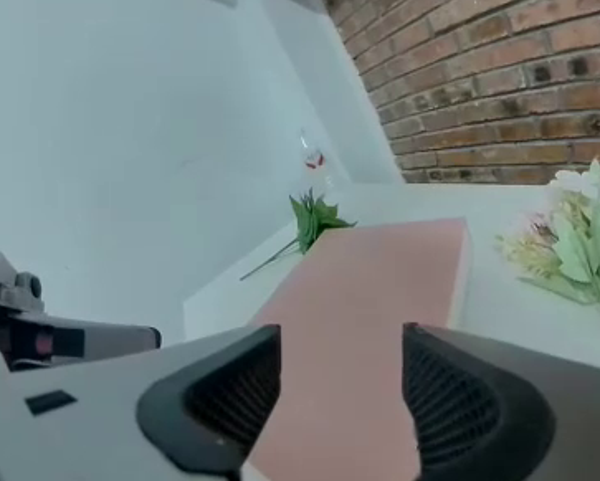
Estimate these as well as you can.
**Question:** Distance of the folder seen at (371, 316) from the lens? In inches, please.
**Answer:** around 9.5 in

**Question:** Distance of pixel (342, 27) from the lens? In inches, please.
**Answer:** around 23.8 in

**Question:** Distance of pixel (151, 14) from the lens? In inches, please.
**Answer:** around 21.5 in

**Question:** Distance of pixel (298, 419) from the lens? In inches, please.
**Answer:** around 7.7 in

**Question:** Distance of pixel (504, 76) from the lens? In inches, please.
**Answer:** around 14.2 in

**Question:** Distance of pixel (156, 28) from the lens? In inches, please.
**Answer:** around 22.3 in

